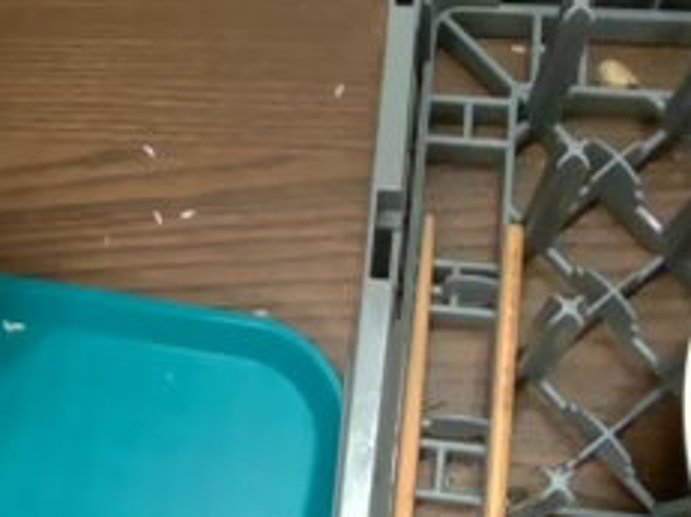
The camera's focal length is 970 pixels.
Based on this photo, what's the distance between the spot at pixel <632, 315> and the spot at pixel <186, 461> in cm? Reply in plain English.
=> The straight-line distance between the spot at pixel <632, 315> and the spot at pixel <186, 461> is 17.6 centimeters.
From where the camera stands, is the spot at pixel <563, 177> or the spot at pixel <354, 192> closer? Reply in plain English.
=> Of the spot at pixel <563, 177> and the spot at pixel <354, 192>, the one in front from the camera's view is the spot at pixel <563, 177>.
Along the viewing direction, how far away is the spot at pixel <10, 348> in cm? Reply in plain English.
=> The z-distance from the camera to the spot at pixel <10, 348> is 39.8 centimeters.
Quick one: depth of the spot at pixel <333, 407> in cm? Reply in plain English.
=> The camera is separated from the spot at pixel <333, 407> by 37.6 centimeters.
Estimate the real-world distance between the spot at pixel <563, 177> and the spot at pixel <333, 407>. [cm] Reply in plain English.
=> A straight line from the spot at pixel <563, 177> to the spot at pixel <333, 407> would be 12.2 centimeters long.
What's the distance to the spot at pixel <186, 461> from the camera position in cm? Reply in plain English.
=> From where the picture was taken, the spot at pixel <186, 461> is about 38.0 centimeters away.
